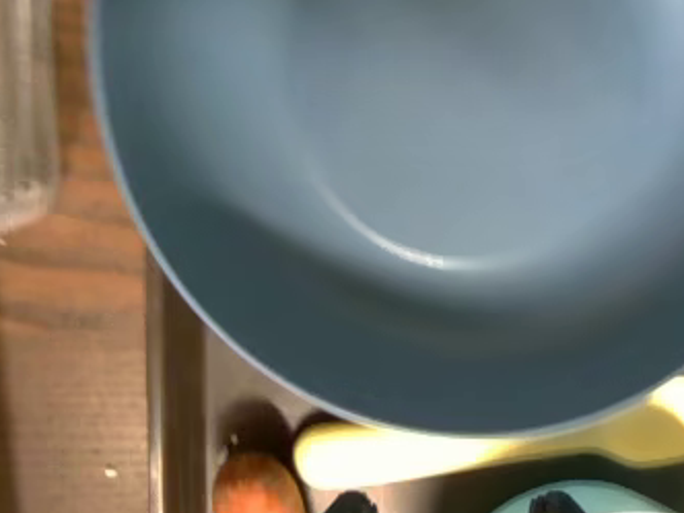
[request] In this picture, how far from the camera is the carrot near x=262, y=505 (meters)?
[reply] Looks like 0.208 m.
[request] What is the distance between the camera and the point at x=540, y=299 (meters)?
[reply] 0.220 m.
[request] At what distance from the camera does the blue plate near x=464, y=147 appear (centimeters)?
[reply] The blue plate near x=464, y=147 sits about 21.8 cm away.
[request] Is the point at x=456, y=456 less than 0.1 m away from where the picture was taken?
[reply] no
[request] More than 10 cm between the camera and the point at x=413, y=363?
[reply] yes
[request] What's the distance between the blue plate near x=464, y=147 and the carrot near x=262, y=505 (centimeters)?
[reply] Just about 13.0 cm.
